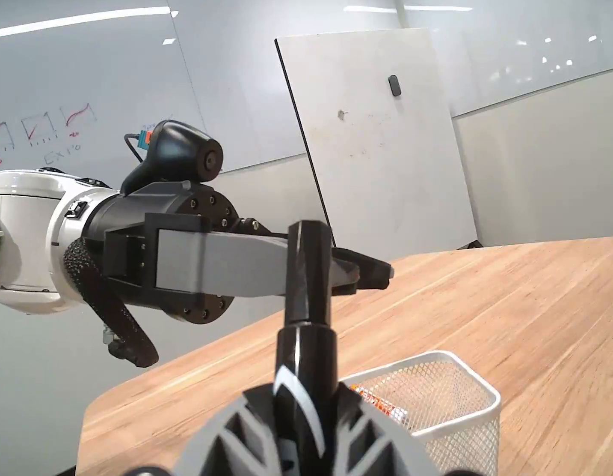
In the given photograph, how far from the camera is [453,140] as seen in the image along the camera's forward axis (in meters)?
2.882

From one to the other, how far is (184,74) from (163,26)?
26.3 cm

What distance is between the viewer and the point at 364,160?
2471 mm

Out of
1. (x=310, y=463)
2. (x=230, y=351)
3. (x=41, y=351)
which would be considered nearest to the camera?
(x=310, y=463)

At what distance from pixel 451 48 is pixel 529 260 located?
2464 millimetres

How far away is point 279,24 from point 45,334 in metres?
2.110

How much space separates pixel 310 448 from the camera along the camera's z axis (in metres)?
0.099

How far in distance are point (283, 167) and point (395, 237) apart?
2.615 feet

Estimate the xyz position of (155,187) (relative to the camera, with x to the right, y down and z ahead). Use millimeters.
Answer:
(-91, -32, 250)

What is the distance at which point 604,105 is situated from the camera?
2165mm

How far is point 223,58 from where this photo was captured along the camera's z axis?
89.72 inches

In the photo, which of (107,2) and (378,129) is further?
(378,129)

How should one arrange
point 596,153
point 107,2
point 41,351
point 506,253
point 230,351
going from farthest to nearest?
point 596,153, point 107,2, point 41,351, point 506,253, point 230,351

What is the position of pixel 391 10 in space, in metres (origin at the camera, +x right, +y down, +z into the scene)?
(0.612, -1.653, 3.000)

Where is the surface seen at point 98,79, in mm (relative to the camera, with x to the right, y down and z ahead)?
(-977, -761, 1918)

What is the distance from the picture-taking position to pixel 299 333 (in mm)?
117

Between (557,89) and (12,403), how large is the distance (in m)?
3.296

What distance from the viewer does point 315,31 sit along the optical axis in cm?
262.9

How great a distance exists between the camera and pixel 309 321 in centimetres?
12.1

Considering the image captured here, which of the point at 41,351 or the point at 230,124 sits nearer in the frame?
the point at 41,351

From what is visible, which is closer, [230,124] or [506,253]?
[506,253]

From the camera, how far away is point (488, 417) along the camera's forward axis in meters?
0.219

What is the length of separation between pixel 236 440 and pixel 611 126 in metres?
2.771
